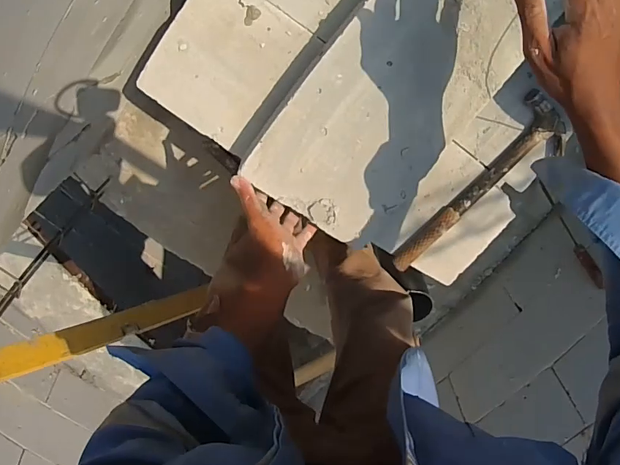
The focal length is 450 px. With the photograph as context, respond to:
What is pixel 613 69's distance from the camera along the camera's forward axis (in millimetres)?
275

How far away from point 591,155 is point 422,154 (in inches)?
10.17

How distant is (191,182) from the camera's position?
3.692ft

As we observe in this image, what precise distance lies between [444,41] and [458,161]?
208mm

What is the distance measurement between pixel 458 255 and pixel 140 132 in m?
0.796

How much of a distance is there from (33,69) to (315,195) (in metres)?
0.379

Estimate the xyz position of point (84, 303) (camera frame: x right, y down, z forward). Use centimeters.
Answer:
(-64.8, 22.1, 116.1)

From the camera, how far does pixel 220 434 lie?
0.402 meters

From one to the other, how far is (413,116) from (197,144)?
69.4 centimetres

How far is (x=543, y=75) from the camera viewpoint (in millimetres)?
298

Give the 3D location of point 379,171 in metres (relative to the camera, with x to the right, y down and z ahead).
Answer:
(0.088, -0.077, 0.561)

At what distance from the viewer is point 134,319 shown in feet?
2.711

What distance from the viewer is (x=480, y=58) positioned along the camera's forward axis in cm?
48.5

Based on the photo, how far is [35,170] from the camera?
64.2 centimetres

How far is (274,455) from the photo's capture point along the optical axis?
0.275 meters

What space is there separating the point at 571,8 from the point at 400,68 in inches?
10.07

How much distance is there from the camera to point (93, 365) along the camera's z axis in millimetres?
1278

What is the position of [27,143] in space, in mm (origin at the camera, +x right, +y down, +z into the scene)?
(-391, -99, 516)
